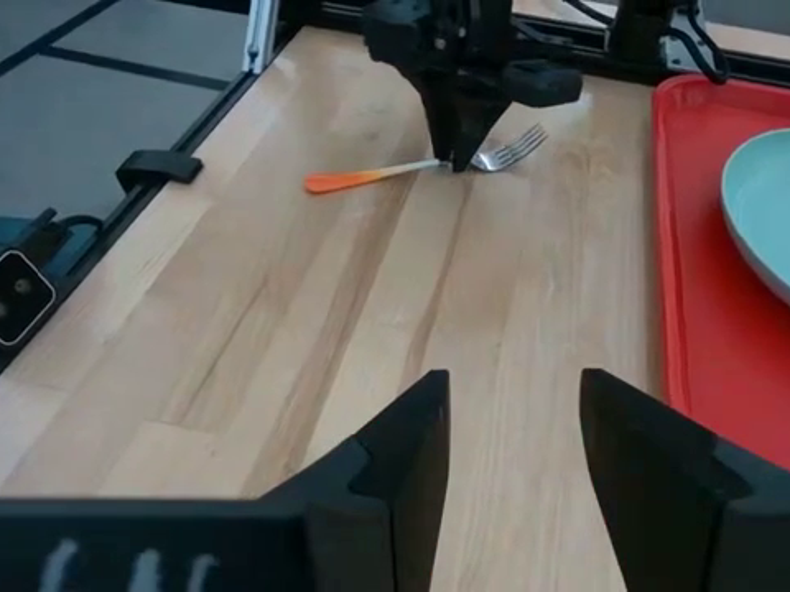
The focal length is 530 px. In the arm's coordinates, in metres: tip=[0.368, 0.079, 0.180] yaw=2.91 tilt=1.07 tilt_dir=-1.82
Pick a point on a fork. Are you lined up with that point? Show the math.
Fork: at (367, 176)
Spot straight below the gripper: below the image
Error right in the image ≈ -0.081 m
Error up in the image ≈ 0.293 m
Image right, in the arm's axes = (cos(yaw), sin(yaw)) = (cos(2.91), sin(2.91)) = (-0.973, 0.230)
Image up, in the arm's axes = (-sin(yaw), cos(yaw)) = (-0.230, -0.973)
Move = error right · image right + error up · image up = -0.081 · (-0.973, 0.230) + 0.293 · (-0.230, -0.973) = (0.011, -0.304) m
New position = tip + move = (0.368, 0.079) + (0.011, -0.304) = (0.379, -0.225) m
Length of the move = √(0.011² + (-0.304)²) = 0.304 m
Lined up (within 0.02 m)? 0.304 ≥ 0.02, so no
